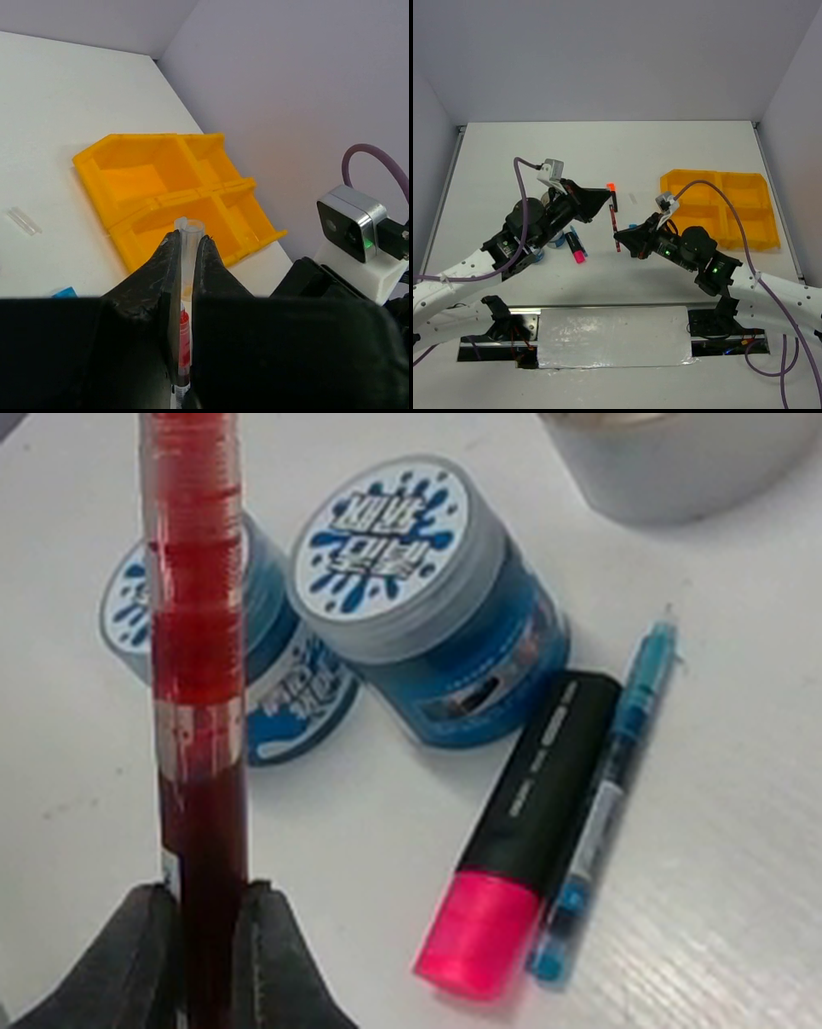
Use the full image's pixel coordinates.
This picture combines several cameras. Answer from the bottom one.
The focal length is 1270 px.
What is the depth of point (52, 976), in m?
0.457
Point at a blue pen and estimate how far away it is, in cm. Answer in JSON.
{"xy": [611, 786], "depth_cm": 35.8}
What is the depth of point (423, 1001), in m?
0.365
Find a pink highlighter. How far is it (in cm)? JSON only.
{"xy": [514, 850], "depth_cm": 35.6}
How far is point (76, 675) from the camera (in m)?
0.542
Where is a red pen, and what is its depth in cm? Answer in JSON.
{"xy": [194, 542], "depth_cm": 12.2}
